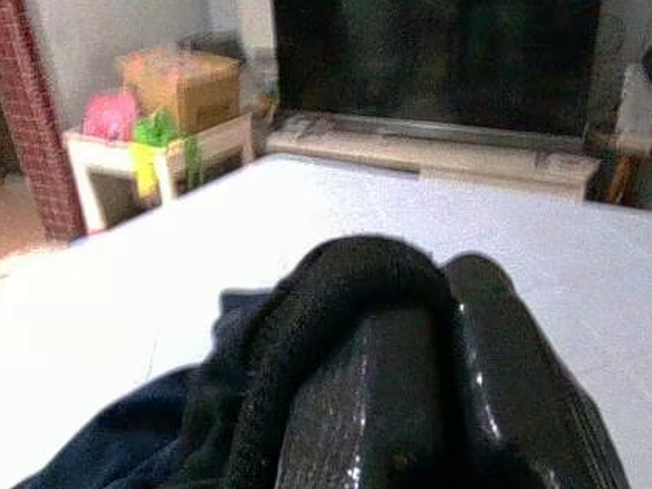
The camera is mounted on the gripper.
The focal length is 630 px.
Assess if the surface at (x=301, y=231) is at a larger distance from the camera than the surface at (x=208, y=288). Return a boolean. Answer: True
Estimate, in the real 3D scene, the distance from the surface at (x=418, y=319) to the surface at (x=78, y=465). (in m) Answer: About 0.313 metres
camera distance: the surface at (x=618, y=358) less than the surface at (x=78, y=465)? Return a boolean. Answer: False
